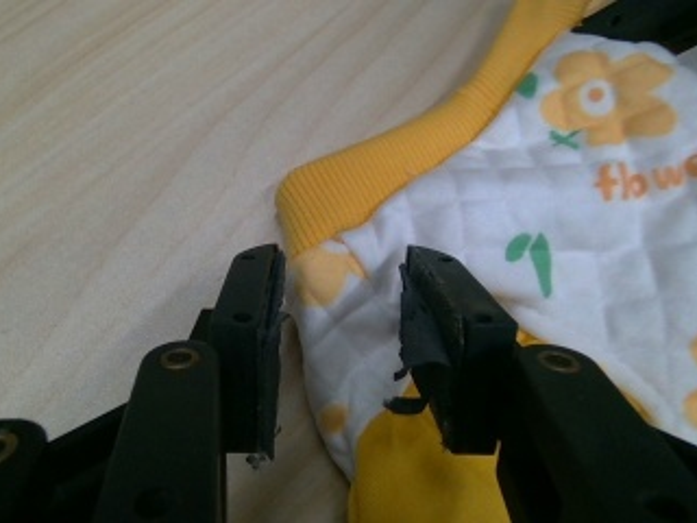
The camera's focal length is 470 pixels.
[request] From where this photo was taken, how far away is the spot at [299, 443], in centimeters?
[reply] 11.3 centimeters
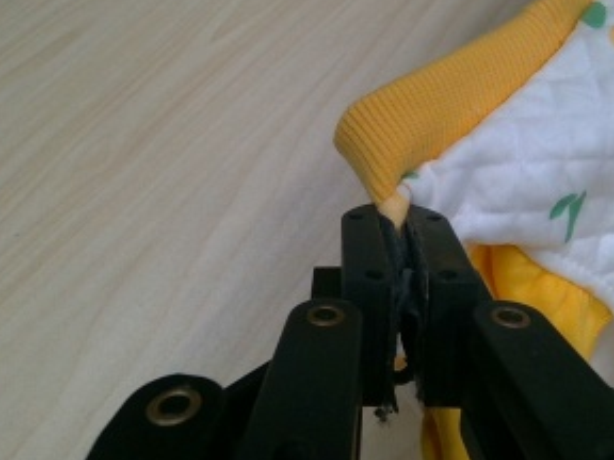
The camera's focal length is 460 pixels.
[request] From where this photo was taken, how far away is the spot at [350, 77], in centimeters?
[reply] 20.7 centimeters
